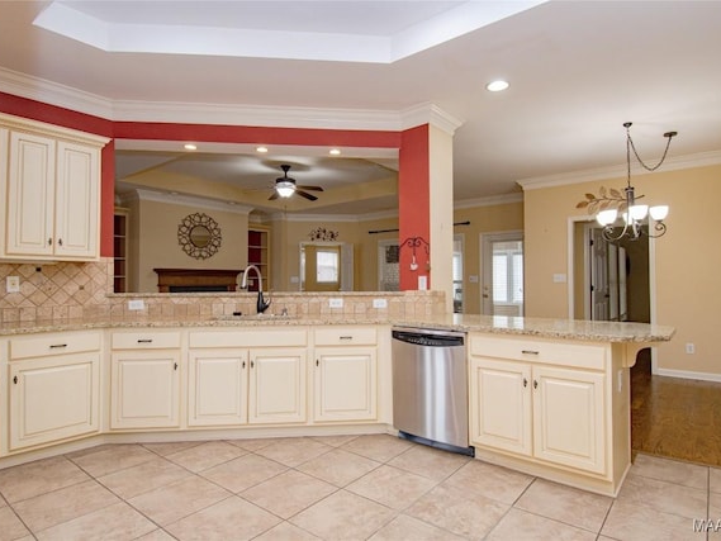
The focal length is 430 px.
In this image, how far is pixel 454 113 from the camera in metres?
3.73

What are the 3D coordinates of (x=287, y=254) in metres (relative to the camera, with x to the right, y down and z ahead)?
(-1.51, -0.34, 9.00)

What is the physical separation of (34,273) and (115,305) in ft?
1.86

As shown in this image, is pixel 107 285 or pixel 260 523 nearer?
pixel 260 523

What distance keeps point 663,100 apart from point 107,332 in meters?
4.59

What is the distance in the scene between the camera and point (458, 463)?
271cm

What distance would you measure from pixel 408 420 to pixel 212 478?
4.28ft

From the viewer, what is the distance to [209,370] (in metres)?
3.06

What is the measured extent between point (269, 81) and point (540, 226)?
4347 mm

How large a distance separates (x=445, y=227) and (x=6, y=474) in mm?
3461

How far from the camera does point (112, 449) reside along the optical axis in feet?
9.77

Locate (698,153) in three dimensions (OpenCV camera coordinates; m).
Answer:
(3.78, -1.30, 4.78)

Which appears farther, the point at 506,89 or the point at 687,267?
the point at 687,267

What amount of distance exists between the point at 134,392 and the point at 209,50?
92.5 inches

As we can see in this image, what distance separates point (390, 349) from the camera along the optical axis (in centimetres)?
315

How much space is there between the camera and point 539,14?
2372 mm

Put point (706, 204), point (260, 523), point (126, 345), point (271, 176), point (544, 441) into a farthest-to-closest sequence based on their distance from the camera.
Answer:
point (271, 176) > point (706, 204) > point (126, 345) > point (544, 441) > point (260, 523)

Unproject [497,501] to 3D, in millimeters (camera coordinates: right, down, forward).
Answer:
(711, 1197, 2242)

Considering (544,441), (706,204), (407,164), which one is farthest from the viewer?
(706,204)

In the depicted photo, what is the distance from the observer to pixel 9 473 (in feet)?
8.59

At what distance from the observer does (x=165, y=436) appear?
3.09 m

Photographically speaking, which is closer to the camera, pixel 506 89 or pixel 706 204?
pixel 506 89

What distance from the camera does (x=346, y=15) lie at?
269 centimetres
